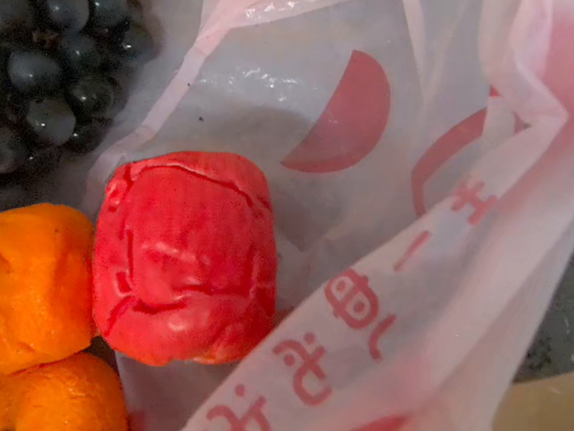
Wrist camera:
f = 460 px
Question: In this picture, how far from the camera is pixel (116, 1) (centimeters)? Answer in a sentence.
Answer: The range from the camera to pixel (116, 1) is 18.7 cm.

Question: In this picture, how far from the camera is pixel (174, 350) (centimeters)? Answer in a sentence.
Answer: The range from the camera to pixel (174, 350) is 12.8 cm.

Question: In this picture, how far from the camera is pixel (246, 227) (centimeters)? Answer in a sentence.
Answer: The range from the camera to pixel (246, 227) is 13.7 cm.

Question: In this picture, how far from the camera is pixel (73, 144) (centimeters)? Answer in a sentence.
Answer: The range from the camera to pixel (73, 144) is 20.2 cm.

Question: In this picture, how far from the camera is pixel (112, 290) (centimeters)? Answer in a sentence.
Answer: The range from the camera to pixel (112, 290) is 13.3 cm.

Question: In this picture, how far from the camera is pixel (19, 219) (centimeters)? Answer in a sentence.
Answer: The range from the camera to pixel (19, 219) is 14.6 cm.

